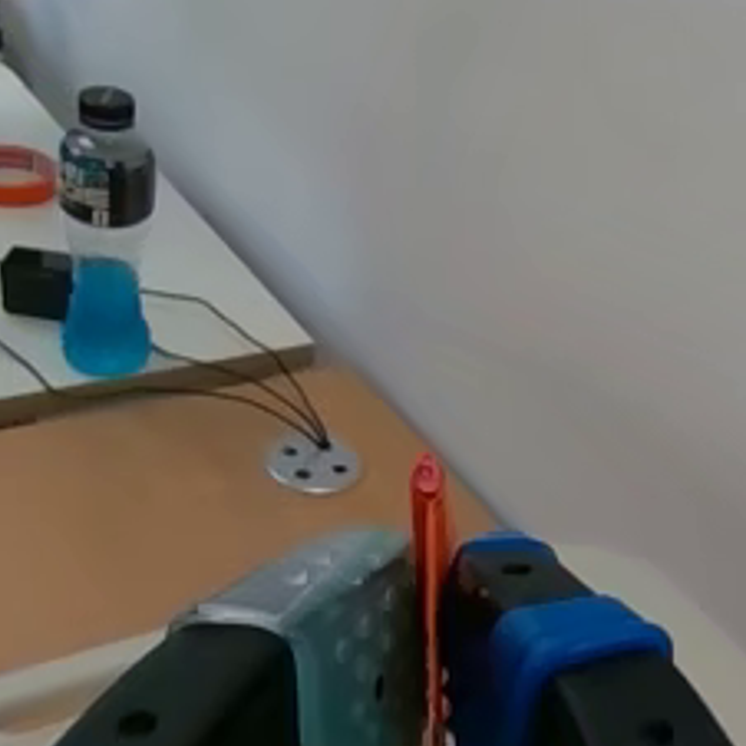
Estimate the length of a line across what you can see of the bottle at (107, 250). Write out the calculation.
Physical span ~ 22.7 cm
Edge pixels: (107, 87), (107, 374)
Span in the image = 374 - 87 = 287 px
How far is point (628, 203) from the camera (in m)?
0.81
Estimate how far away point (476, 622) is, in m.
0.12
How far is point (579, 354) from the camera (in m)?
0.89
